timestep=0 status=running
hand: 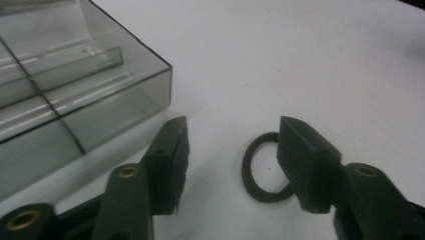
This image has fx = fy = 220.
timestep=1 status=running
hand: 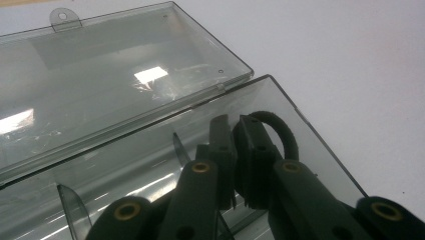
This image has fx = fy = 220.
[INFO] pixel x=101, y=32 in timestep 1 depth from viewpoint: 0.173 metres
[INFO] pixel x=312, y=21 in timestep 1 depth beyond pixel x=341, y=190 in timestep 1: 0.081 metres
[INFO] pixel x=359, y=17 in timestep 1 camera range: 0.245 metres
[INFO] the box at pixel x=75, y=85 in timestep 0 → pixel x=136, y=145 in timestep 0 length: 0.069 metres
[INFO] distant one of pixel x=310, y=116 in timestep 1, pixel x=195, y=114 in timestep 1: pixel x=310, y=116 in timestep 1
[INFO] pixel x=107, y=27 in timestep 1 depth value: 0.177 metres
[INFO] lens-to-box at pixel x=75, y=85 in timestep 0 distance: 0.159 metres
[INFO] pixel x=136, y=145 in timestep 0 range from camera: 0.142 metres
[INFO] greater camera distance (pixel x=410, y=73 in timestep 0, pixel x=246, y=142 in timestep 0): pixel x=410, y=73 in timestep 0
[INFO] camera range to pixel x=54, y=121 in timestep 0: 0.092 metres
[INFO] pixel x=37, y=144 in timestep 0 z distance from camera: 0.094 metres
